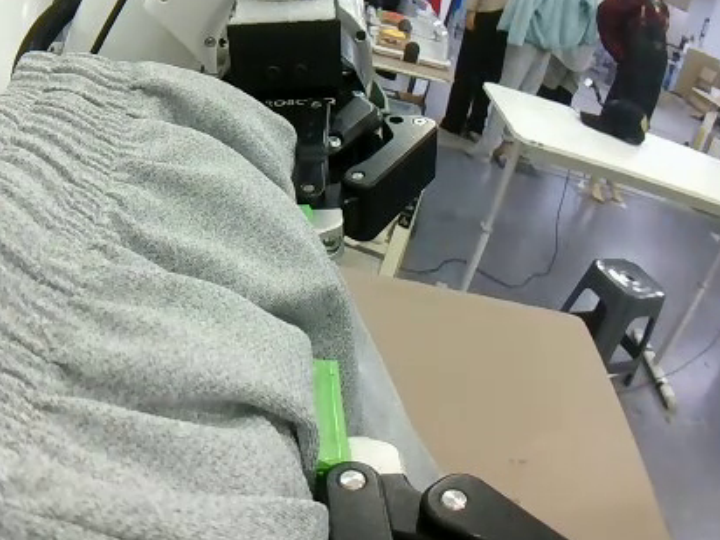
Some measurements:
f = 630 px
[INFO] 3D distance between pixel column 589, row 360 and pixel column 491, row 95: 1.44 m
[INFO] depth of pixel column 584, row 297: 2.48 m
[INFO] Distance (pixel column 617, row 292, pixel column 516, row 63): 2.08 m
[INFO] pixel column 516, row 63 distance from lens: 3.73 m
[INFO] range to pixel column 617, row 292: 2.15 m
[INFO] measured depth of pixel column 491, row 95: 2.08 m
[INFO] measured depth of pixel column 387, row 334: 0.78 m
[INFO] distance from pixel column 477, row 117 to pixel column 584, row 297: 2.29 m
